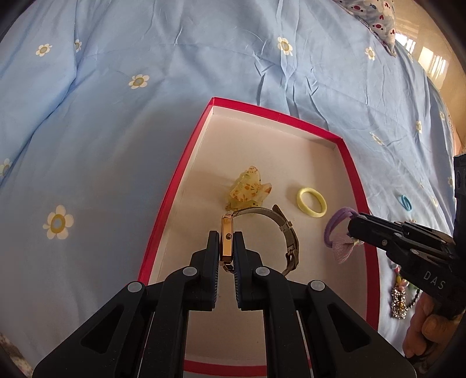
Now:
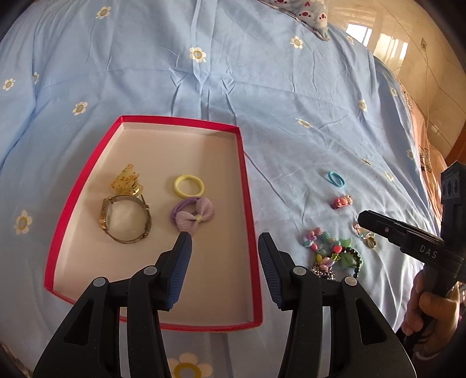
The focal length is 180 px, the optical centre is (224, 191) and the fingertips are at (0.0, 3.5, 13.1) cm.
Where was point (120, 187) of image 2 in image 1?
[245, 198]
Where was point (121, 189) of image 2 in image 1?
[246, 201]
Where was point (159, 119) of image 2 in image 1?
[258, 110]
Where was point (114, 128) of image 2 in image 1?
[207, 112]
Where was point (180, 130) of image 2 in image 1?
[280, 128]
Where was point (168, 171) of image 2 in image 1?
[283, 179]
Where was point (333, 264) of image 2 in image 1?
[407, 285]
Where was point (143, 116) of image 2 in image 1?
[240, 102]
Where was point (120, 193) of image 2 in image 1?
[246, 205]
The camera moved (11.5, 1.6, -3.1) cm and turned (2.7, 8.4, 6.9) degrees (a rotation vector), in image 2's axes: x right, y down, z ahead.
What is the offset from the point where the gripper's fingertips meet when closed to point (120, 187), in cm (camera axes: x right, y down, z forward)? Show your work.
Match in image 1: (245, 198)
Lens distortion: too large to triangulate
Estimated depth ≈ 18.1 cm
Right of the camera ≈ -11.9 cm
Down from the camera ≈ -0.5 cm
From the fingertips = (right, down, depth) - fingertips = (-11.9, -0.5, 18.1) - (0.0, 3.5, 13.1) = (-11.9, -4.0, 5.0) cm
If I closed now, would that point be between the fingertips? no
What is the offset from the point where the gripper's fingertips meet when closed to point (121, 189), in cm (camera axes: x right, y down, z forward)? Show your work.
Match in image 1: (246, 201)
Lens distortion: too large to triangulate
Estimated depth ≈ 18.1 cm
Right of the camera ≈ -11.8 cm
Down from the camera ≈ -0.3 cm
From the fingertips = (right, down, depth) - fingertips = (-11.8, -0.3, 18.1) - (0.0, 3.5, 13.1) = (-11.8, -3.8, 5.0) cm
If I closed now, would that point be between the fingertips? no
